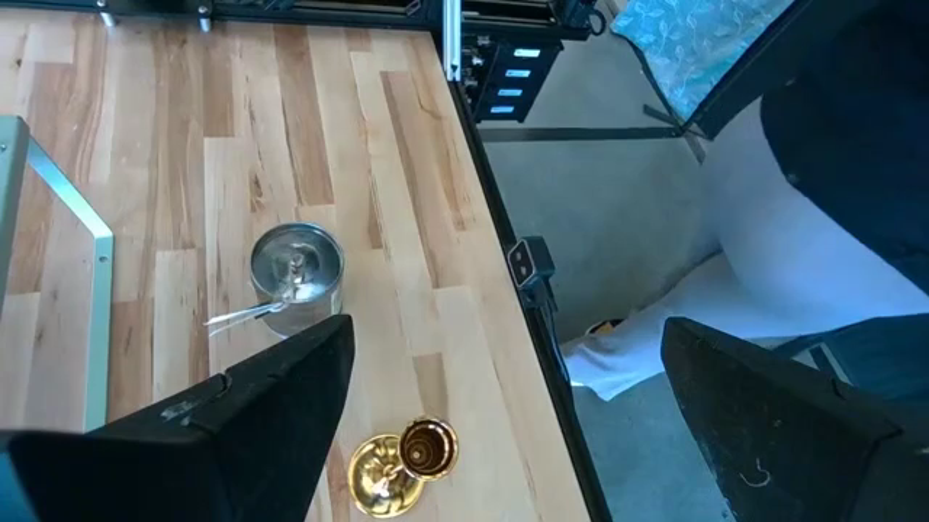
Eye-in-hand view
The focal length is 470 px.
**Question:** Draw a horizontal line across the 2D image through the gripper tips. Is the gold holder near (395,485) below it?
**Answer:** Yes

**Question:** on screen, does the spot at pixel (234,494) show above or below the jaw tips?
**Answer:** Below

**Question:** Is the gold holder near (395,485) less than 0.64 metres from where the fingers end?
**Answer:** Yes

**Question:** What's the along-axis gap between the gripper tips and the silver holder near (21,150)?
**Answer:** 23.0 centimetres

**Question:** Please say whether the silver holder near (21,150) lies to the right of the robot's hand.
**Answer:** No

